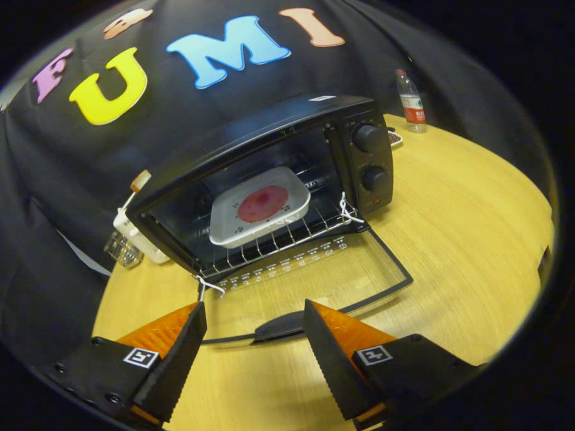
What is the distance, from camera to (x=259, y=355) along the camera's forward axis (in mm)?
172

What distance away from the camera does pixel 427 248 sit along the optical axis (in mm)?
221

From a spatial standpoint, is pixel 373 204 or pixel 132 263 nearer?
pixel 373 204

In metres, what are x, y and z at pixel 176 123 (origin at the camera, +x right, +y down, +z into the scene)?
(-0.326, -0.334, 0.494)

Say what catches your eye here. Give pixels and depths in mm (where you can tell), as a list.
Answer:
- plastic water bottle (410, 100)
- wire rack (283, 239)
- black toaster oven (290, 127): 179 mm
- white square plate (227, 222): 279 mm
- round wooden table (465, 206)
- clear glass (123, 249)

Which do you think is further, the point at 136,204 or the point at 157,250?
the point at 157,250

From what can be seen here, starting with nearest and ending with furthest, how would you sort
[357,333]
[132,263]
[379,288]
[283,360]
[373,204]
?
[357,333], [283,360], [379,288], [373,204], [132,263]

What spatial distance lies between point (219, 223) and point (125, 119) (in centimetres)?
55.9

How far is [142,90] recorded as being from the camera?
1.249 ft

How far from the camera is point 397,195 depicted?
1.000ft

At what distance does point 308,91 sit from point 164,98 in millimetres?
469

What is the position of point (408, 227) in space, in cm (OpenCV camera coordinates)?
(17.7, 1.7, 25.6)

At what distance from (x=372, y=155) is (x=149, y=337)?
27.8 cm

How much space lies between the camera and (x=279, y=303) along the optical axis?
22.4cm

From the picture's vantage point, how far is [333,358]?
7.3 cm

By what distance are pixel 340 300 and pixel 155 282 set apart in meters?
0.31

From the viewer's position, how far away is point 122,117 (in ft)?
1.32

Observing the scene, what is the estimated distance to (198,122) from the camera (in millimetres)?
519
